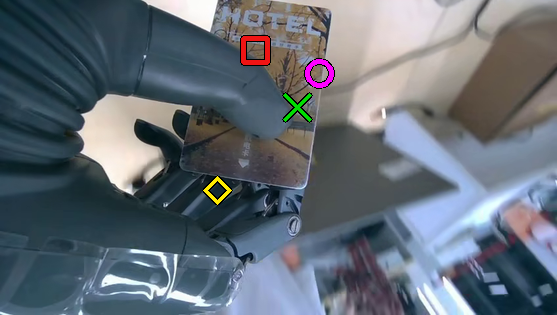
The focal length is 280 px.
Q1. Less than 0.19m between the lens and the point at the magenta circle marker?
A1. Yes

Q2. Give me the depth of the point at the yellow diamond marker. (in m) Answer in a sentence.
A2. It's roughly 0.136m from the lens.

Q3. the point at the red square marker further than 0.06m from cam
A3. Yes

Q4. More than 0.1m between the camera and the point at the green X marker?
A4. Yes

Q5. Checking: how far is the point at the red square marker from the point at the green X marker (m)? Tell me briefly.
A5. Approximately 0.034m.

